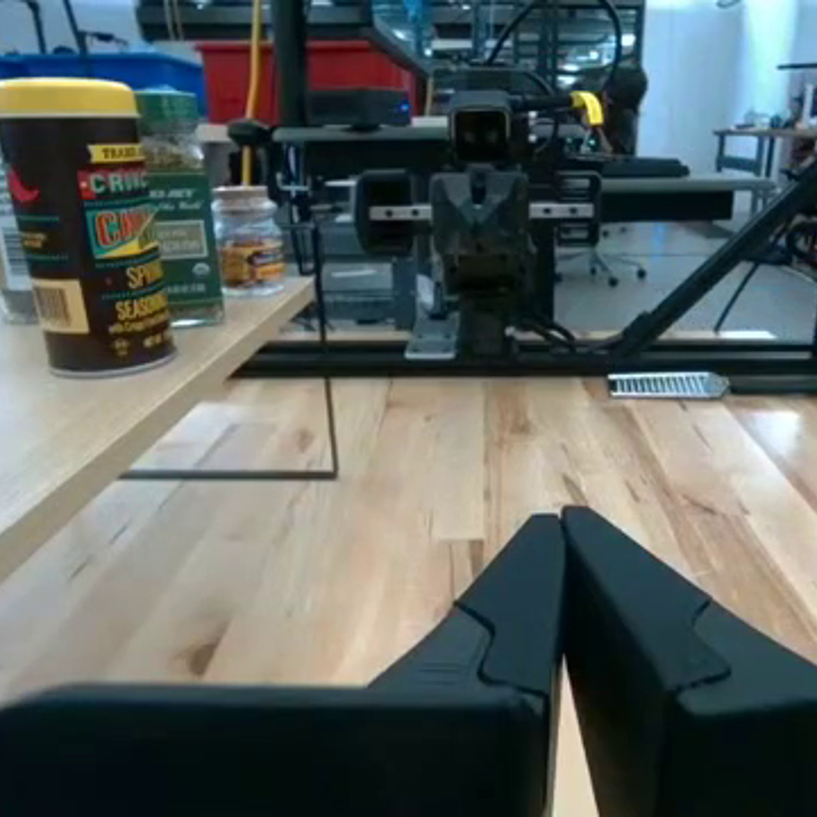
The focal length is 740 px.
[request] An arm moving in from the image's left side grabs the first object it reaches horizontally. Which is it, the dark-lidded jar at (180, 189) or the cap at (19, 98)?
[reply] the cap
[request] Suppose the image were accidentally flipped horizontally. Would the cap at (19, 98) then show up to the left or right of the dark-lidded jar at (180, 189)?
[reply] right
